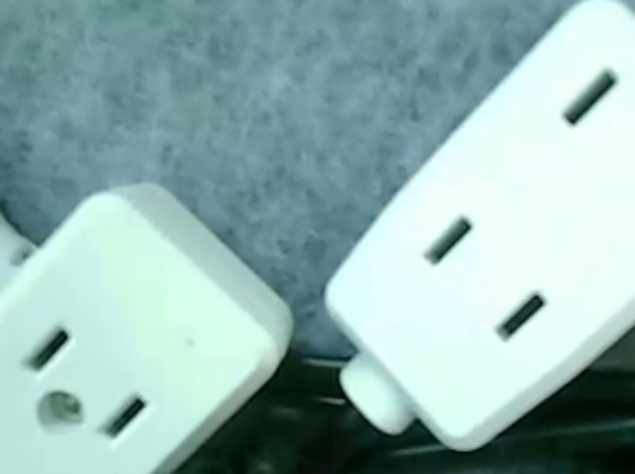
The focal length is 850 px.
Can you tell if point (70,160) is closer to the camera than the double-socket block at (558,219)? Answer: No
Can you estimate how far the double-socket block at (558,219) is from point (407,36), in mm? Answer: About 53 mm
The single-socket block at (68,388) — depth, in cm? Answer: About 13.0 cm
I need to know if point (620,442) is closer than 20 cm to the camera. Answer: Yes
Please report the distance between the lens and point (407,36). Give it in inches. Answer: About 5.9 in
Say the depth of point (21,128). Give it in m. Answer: About 0.173 m
